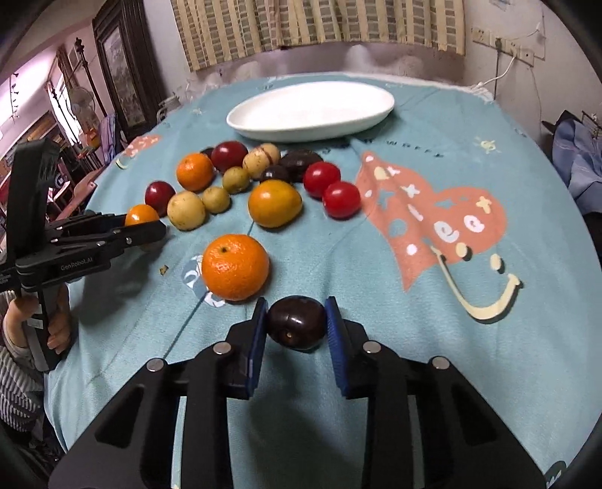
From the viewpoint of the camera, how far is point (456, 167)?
0.19 m

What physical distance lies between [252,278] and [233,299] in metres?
0.02

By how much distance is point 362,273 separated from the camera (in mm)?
142

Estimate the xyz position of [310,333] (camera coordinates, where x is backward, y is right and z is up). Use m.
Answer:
(-0.108, 0.006, -0.043)

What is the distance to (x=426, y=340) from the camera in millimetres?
103

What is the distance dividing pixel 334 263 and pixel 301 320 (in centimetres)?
5.5

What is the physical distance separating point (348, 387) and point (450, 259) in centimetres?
11.8

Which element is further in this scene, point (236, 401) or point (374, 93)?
point (374, 93)

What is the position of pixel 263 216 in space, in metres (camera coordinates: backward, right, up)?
(-0.168, -0.026, 0.022)

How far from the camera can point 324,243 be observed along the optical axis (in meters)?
0.16

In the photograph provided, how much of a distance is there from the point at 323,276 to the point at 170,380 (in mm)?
108

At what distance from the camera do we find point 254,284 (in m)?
0.14

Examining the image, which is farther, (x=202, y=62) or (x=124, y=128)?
(x=124, y=128)

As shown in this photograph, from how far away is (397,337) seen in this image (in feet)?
0.36

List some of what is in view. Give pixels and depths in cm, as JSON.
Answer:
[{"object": "dimpled mandarin", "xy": [235, 267], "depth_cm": 13.1}, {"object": "teal printed tablecloth", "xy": [414, 320], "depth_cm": 11.3}]

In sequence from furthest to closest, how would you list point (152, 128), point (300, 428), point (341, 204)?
point (152, 128) > point (341, 204) > point (300, 428)

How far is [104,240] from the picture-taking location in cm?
12.6

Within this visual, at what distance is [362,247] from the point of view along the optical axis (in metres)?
0.15
